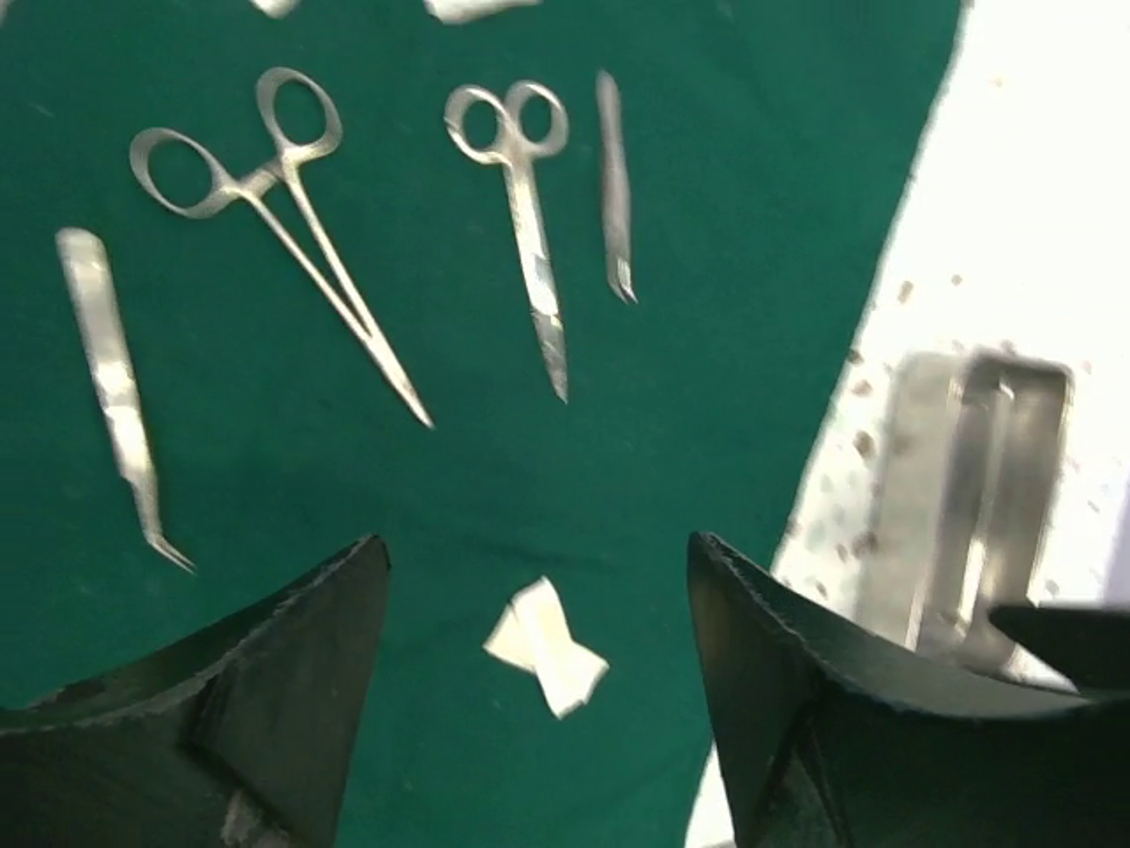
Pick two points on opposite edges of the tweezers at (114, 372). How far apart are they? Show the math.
True span ≈ 11.5 cm
Edge pixels: (74, 228), (166, 556)
Span in pixels = sqrt((166 - 74)^2 + (556 - 228)^2) = 341 px
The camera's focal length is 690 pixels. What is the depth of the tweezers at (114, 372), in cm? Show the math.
Depth = focal length * true span / span in pixels = 690 * 11.5 / 341 = 23.3 cm
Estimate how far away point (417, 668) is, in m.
0.306
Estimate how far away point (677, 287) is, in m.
0.347
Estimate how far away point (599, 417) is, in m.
0.335
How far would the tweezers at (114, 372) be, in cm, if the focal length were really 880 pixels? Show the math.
Depth = focal length * true span / span in pixels = 880 * 11.5 / 341 = 29.7 cm
